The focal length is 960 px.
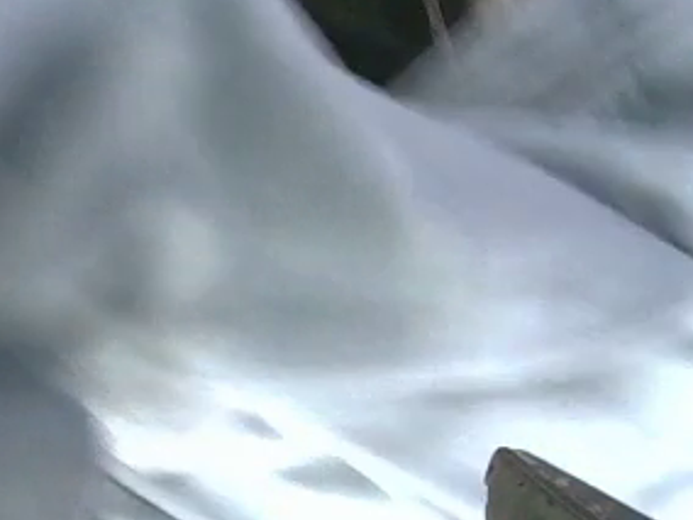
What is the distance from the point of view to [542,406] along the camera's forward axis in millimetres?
239

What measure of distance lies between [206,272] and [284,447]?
0.058 metres

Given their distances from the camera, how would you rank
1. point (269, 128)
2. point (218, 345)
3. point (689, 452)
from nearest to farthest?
1. point (269, 128)
2. point (218, 345)
3. point (689, 452)

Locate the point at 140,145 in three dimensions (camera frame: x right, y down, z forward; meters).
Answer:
(-0.045, -0.025, 0.207)

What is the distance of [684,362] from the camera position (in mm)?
233

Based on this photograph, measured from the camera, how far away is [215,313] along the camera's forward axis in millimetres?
221

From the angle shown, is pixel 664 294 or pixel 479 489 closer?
pixel 664 294

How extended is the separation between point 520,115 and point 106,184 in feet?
0.303

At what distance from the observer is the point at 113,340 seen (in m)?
0.225

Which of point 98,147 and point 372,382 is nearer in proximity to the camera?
point 98,147

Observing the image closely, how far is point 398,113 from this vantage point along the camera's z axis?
8.16 inches

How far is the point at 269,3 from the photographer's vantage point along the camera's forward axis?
0.197m

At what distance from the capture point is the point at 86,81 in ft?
0.657

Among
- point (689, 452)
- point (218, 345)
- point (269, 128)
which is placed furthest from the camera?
point (689, 452)

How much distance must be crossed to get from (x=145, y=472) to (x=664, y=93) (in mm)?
156

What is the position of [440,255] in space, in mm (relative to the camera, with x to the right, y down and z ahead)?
(19, -1, 210)

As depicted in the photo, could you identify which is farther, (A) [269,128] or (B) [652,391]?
(B) [652,391]

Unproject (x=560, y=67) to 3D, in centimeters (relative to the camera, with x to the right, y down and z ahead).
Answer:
(4.5, -4.1, 21.5)

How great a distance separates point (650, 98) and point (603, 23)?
2.0 cm

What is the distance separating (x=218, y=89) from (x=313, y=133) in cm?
2.2

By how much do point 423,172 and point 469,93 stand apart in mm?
23

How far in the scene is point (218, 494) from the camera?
255mm

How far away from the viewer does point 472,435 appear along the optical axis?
24.3 centimetres
